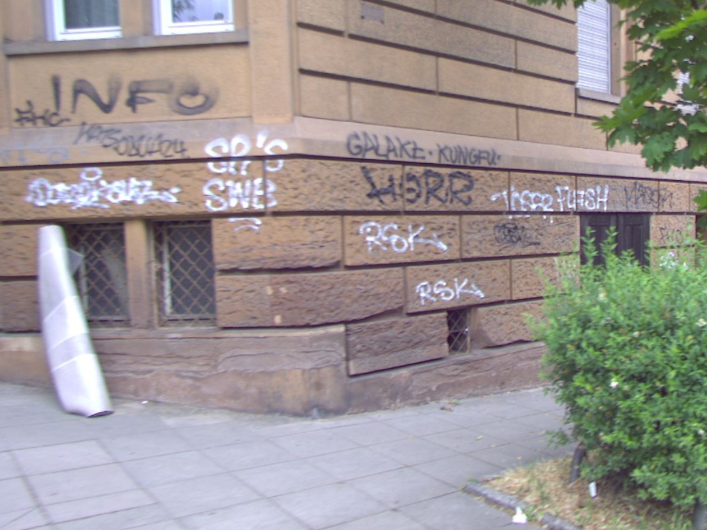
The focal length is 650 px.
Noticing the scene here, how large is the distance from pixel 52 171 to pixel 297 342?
8.00 ft

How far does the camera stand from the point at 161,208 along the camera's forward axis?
5438 mm

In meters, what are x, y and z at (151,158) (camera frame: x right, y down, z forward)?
(-1.62, -0.83, 5.48)

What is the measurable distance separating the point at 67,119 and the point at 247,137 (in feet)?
5.27

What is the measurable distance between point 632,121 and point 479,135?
2.31 metres

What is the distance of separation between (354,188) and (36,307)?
2.83 metres

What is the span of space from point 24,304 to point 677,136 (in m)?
5.27

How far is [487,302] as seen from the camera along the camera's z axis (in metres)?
6.49

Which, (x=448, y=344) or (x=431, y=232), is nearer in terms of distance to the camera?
(x=431, y=232)

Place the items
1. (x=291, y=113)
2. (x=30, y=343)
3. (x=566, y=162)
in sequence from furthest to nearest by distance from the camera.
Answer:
(x=566, y=162) → (x=30, y=343) → (x=291, y=113)

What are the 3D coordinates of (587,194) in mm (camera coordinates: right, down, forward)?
(2719, -789, 7311)

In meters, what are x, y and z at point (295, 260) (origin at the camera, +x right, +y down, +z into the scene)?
(-0.45, -0.04, 5.26)

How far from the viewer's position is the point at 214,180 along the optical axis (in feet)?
17.6

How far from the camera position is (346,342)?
17.9ft

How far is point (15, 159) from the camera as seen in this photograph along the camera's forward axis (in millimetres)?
5667

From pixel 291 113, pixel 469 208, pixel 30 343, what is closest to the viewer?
pixel 291 113

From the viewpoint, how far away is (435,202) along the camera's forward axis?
601cm

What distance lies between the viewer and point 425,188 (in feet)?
19.5

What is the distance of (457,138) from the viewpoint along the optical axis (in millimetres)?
6244

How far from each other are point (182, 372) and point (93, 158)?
1832 millimetres

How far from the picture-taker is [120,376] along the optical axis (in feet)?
18.4

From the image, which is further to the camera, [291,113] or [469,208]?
[469,208]

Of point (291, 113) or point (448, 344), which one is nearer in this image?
point (291, 113)
